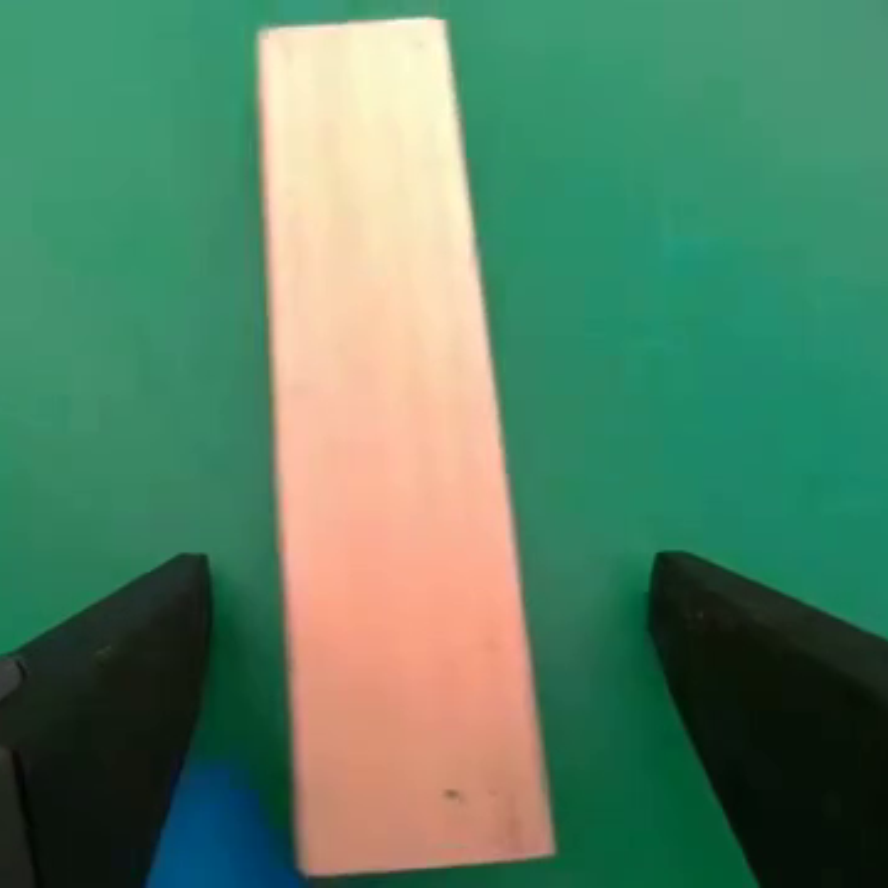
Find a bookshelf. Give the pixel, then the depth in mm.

I don't see a bookshelf.

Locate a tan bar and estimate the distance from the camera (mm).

398,445, 93 mm

